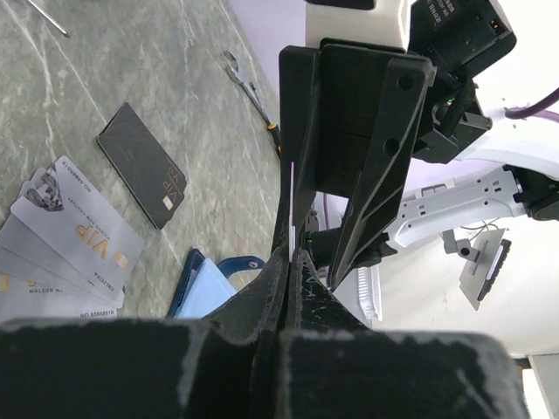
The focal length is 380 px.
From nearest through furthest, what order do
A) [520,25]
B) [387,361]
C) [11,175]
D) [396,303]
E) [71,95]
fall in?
[387,361] → [11,175] → [71,95] → [520,25] → [396,303]

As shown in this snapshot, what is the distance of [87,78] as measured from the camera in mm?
288

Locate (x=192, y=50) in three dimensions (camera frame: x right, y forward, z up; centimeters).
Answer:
(-10.0, 44.8, 18.6)

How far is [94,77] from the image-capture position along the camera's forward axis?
294 millimetres

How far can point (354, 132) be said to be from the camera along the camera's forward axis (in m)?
0.219

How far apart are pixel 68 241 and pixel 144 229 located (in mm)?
71

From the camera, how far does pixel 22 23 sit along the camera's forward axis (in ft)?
0.815

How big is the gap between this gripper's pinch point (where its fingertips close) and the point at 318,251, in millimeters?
483

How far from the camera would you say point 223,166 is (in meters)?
0.451

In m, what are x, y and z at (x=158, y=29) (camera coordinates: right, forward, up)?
(-0.121, 0.391, 0.182)

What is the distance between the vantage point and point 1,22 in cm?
23.5

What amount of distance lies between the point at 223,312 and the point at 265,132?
55.0 cm

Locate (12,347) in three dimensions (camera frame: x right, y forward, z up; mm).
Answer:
(-23, 35, -12)

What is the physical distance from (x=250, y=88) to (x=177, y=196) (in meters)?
0.292

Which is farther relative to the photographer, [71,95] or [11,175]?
[71,95]

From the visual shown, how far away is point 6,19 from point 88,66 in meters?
0.057

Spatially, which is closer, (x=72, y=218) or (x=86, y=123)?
(x=72, y=218)

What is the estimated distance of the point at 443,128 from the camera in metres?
0.308

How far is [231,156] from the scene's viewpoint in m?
0.481

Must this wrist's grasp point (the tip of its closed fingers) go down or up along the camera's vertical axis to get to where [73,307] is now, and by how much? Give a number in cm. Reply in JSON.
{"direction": "down", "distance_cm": 4.0}

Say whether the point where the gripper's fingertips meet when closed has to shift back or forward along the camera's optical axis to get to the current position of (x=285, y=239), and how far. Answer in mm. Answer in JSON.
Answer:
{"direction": "forward", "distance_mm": 49}

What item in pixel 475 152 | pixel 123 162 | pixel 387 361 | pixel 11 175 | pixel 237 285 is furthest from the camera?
pixel 237 285

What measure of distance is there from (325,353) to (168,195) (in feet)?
1.062

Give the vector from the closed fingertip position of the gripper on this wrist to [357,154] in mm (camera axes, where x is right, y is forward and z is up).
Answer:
(42, 76, 52)

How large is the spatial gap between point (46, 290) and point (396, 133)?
210 mm

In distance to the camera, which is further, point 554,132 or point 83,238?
point 554,132

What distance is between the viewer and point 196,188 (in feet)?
1.279
